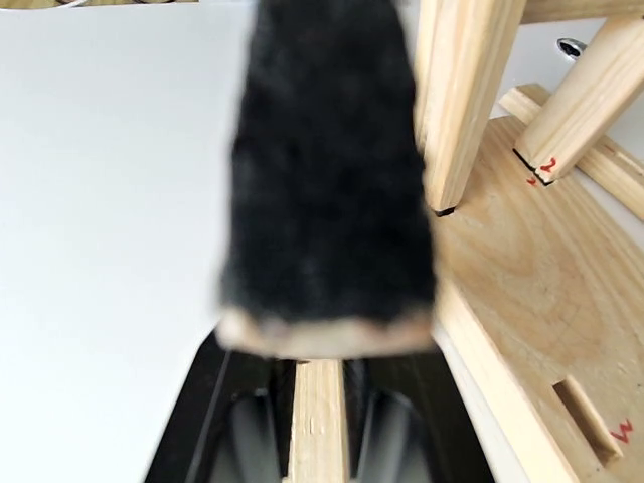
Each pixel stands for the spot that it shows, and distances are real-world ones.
dist pixel (77, 133) to pixel (547, 341)? Tell me briefly.
Answer: Approximately 34 centimeters.
What is the depth value of pixel (43, 135)? Tell me briefly.
Answer: About 23 centimeters.
Range to pixel (466, 114)? Answer in a sentence.
Answer: The camera is 13 centimeters from pixel (466, 114).
Estimate depth: pixel (50, 299). Tell me briefly.
Answer: Depth: 17 centimeters.
Range to pixel (547, 341)? Tell me briefly.
Answer: About 16 centimeters.
